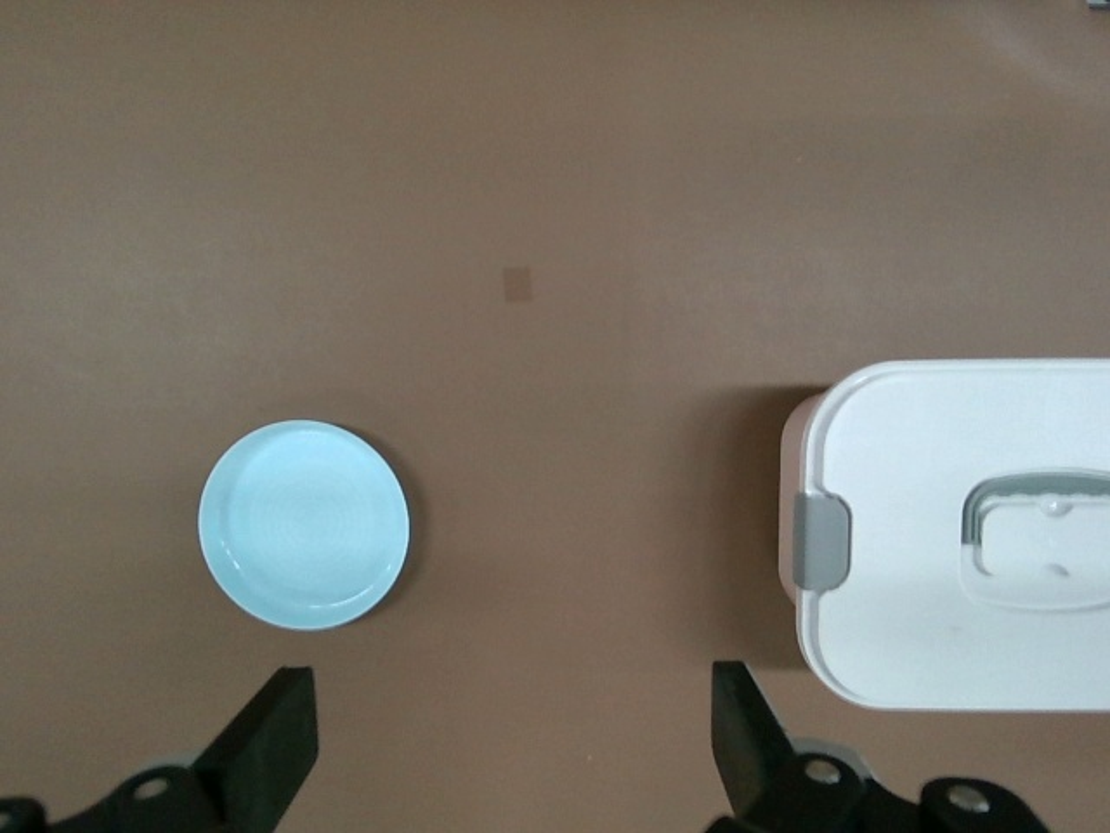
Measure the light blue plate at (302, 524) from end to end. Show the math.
Actual size ≈ 18.9 cm
Opposite edges: (198, 524), (408, 524)
Apparent size = 408 - 198 = 210 px
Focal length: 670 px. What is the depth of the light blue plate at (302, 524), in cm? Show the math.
Depth = focal length * actual size / apparent size = 670 * 18.9 / 210 = 60.3 cm
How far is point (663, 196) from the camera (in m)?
0.58
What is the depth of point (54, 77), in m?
0.58
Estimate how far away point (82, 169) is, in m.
0.59
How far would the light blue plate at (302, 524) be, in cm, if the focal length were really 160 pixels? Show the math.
Depth = focal length * actual size / apparent size = 160 * 18.9 / 210 = 14.4 cm
